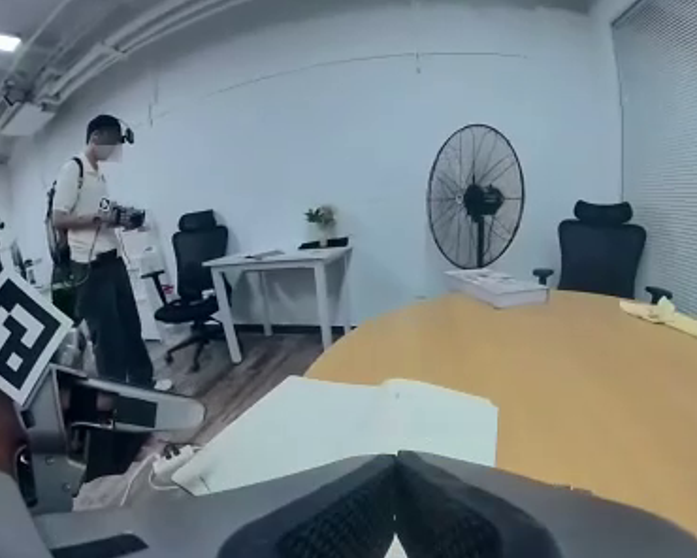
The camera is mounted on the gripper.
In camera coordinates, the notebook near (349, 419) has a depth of 281 mm.
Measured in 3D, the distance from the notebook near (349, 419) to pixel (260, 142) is 2387 mm.
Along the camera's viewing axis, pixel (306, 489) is 69 mm out.
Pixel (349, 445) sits 241 mm from the camera.
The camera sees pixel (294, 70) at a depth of 2013 mm.
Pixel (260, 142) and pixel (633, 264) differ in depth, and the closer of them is pixel (633, 264).
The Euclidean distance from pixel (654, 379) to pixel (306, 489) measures 491 mm.
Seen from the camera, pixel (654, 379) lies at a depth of 249 mm.
